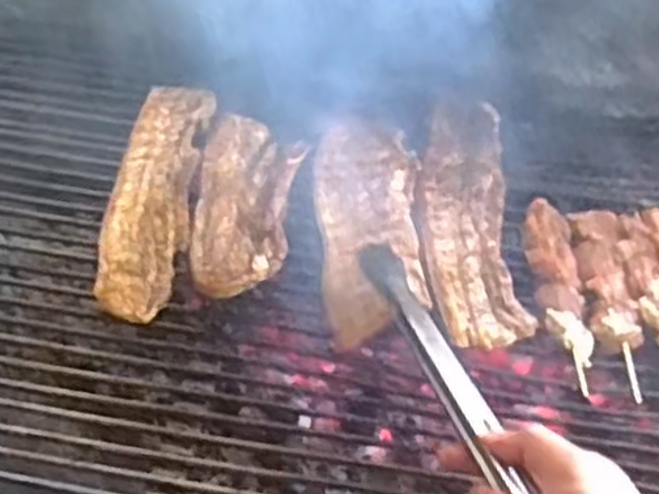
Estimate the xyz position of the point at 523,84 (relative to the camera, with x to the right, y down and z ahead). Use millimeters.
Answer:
(178, -150, 856)

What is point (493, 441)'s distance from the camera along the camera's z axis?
1.750 ft

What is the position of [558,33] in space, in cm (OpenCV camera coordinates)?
(21.5, -20.0, 87.8)

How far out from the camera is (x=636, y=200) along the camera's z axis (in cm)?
83.0

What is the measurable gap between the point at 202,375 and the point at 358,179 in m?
0.237

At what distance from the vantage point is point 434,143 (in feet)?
2.780

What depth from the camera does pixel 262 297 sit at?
729 mm

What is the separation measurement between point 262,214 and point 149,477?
256mm

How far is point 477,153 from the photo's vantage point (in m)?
0.842

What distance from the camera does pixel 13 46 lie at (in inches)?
37.42

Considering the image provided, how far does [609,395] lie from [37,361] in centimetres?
46.2

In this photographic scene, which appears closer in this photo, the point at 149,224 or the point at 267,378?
the point at 267,378

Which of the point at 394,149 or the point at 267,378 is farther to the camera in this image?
the point at 394,149

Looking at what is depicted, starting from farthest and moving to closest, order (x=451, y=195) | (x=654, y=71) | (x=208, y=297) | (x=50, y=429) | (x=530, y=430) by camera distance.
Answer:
(x=654, y=71) → (x=451, y=195) → (x=208, y=297) → (x=50, y=429) → (x=530, y=430)

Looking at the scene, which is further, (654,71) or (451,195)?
(654,71)

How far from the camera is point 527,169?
34.47 inches

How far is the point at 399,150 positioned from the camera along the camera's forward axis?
2.735ft

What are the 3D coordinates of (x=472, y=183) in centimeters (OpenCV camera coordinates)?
(12.6, -5.6, 81.6)

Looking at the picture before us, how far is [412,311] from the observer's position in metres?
0.661

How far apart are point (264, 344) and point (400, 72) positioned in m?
0.301

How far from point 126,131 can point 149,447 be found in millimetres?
364

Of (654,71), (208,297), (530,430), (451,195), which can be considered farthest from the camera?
(654,71)

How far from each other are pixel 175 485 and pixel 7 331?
0.190 m
